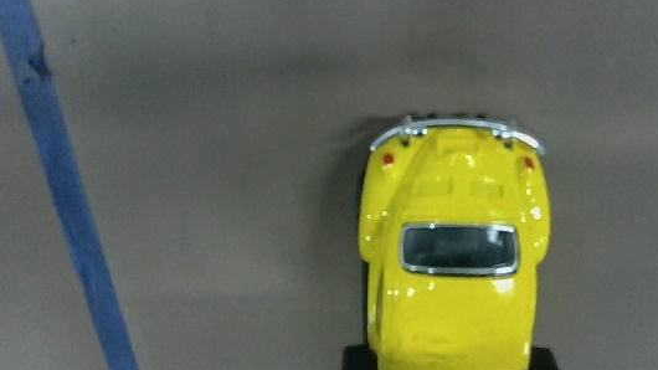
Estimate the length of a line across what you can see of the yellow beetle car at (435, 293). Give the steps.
True span ≈ 4.1 cm
Opposite edges: (366, 293), (535, 293)
Apparent span = 535 − 366 = 169 px
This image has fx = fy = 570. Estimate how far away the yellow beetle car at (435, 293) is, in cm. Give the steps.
Depth = focal length × true span / apparent span = 570 × 4.1 / 169 = 13.8 cm
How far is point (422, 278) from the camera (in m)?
0.132
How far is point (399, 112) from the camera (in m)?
0.149
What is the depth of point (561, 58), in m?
0.141
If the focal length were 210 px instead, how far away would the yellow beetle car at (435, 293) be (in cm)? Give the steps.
Depth = focal length × true span / apparent span = 210 × 4.1 / 169 = 5.1 cm
